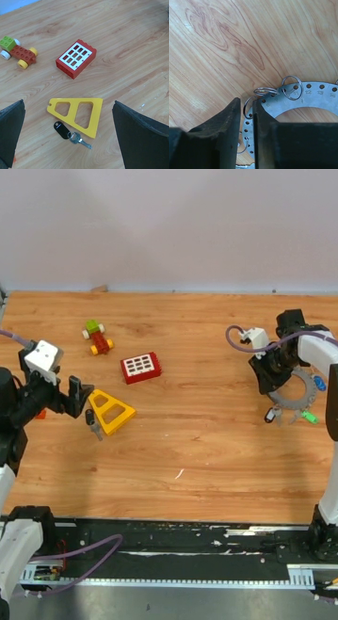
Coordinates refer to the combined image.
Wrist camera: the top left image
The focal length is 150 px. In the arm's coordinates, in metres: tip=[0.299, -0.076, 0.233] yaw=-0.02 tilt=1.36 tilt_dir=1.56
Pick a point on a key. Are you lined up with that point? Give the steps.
Key: pixel (60, 128)
Where the gripper would land if lowered straight down: (75, 137)
Gap right in the picture: about -0.032 m
Gap up in the picture: about 0.021 m
Picture right, in the arm's axes = (cos(yaw), sin(yaw)) = (cos(-0.02), sin(-0.02)) = (1.000, -0.020)
Picture up, in the arm's axes = (-sin(yaw), cos(yaw)) = (0.020, 1.000)
Move = gap right * picture right + gap up * picture up = -0.032 * (1.000, -0.020) + 0.021 * (0.020, 1.000) = (-0.032, 0.022) m
New position = tip + move = (0.299, -0.076) + (-0.032, 0.022) = (0.267, -0.054) m
Distance to move = sqrt((-0.032)^2 + 0.022^2) = 0.039 m
Lined up (within 0.02 m)? 0.039 >= 0.02, so no
